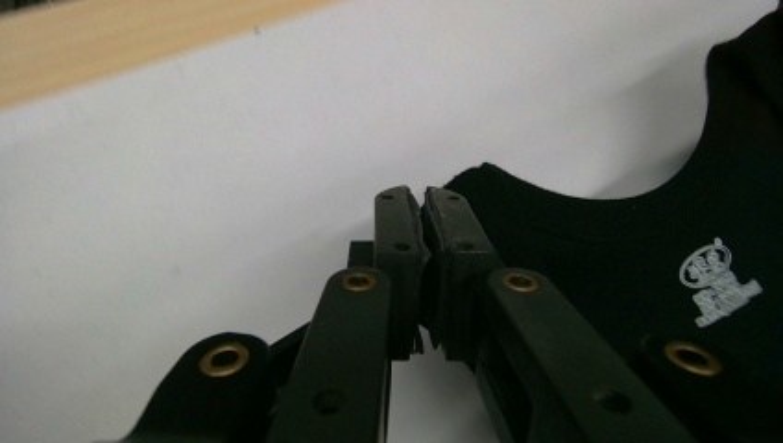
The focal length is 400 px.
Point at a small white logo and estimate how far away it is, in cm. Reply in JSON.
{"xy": [719, 281], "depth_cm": 13.1}
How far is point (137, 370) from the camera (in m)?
0.13
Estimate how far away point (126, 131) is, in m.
0.18
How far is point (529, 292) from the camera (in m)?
0.07
